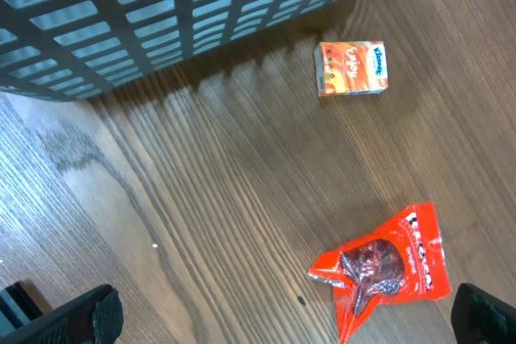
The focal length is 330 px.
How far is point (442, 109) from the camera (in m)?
0.40
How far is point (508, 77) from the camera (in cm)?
42.4
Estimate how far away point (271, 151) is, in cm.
35.7
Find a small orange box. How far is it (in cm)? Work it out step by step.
Pixel: (351, 61)
Edge pixels: (316, 69), (386, 66)
Size in pixels = √((386 - 316)² + (69 - 66)²) = 70 px
Actual size ≈ 7.7 cm
Depth = focal length × actual size / size in pixels = 330 × 7.7 / 70 = 36.3 cm
